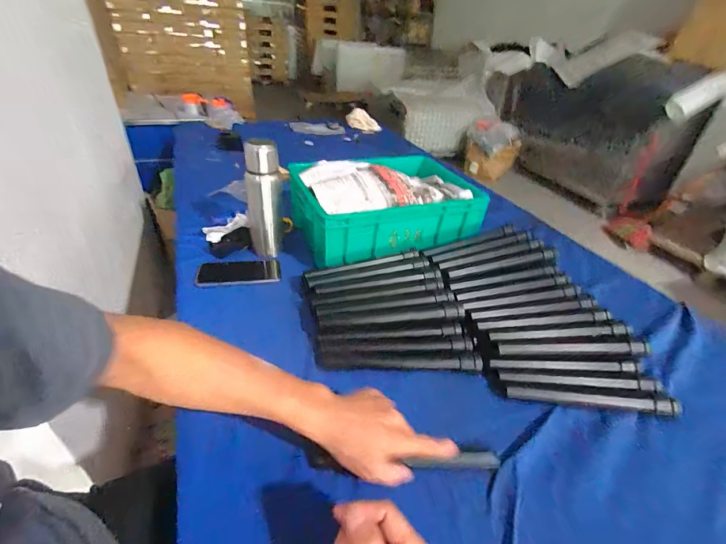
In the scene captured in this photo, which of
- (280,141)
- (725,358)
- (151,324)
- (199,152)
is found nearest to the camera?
(151,324)

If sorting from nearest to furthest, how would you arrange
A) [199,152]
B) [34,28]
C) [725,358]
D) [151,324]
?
[151,324]
[34,28]
[725,358]
[199,152]

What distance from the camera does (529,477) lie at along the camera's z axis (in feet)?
1.380

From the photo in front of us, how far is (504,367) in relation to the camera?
1.822 ft

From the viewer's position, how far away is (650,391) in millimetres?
524

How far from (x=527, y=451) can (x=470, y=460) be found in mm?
74

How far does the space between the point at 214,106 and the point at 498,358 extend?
63.89 inches

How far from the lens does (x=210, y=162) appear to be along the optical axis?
49.05 inches

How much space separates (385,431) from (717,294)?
231.4 centimetres

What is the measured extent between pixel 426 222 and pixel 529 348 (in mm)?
322

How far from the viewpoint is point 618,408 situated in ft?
1.683

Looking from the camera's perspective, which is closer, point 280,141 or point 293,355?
point 293,355

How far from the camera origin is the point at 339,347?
0.569 meters

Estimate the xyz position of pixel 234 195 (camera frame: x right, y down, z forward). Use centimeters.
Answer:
(-34.4, -20.6, 94.7)

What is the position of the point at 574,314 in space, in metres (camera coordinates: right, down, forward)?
(0.374, 0.076, 0.628)

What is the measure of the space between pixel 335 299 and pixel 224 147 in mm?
922

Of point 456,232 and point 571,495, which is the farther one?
point 456,232

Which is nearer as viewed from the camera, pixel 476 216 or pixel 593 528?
pixel 593 528

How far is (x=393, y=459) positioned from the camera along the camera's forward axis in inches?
15.95

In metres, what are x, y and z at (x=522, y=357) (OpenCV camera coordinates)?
(0.257, 0.136, 0.569)

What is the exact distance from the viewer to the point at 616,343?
22.30 inches

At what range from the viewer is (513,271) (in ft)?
2.342

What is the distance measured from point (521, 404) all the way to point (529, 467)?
3.79 inches
